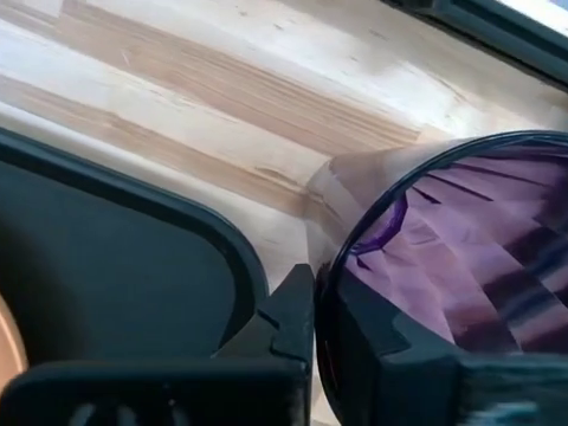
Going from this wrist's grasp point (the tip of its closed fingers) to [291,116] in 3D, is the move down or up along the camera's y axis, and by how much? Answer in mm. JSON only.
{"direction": "up", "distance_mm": 79}

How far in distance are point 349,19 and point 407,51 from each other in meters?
0.041

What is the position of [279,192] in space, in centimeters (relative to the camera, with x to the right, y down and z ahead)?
(-0.3, -1.3, 24.7)

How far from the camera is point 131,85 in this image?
0.228m

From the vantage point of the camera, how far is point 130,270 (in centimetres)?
24.7

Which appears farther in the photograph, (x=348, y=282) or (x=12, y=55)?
(x=12, y=55)

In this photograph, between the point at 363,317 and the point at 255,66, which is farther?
the point at 255,66

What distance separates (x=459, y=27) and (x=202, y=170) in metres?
0.177

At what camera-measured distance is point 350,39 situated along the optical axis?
234 mm

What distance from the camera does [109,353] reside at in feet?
0.836

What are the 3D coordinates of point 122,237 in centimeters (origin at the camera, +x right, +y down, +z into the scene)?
(-10.3, 1.5, 24.2)

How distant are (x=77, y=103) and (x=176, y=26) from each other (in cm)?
7.5

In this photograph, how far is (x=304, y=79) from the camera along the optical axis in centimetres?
23.6

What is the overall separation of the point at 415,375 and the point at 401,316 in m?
0.025

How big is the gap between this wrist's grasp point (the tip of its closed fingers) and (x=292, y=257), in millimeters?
146

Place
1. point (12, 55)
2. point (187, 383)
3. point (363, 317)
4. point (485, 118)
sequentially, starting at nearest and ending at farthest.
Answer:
1. point (187, 383)
2. point (363, 317)
3. point (12, 55)
4. point (485, 118)

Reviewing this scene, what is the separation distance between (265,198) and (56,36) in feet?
0.507

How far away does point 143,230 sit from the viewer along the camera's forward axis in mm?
243

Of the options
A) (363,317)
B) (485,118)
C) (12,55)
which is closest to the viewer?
(363,317)

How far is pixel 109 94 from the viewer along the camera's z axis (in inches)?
8.97

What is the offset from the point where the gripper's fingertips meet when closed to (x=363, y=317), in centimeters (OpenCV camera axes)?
(0.5, 0.1, -3.7)

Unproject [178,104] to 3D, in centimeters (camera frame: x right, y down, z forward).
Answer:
(-6.4, -6.6, 23.2)

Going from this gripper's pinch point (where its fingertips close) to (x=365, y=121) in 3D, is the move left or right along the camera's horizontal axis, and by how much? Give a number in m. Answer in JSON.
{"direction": "right", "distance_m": 0.041}

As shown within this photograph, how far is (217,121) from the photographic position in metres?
0.236

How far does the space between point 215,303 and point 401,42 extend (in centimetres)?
20.5

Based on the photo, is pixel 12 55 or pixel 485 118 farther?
pixel 485 118

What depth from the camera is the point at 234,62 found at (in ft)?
0.758
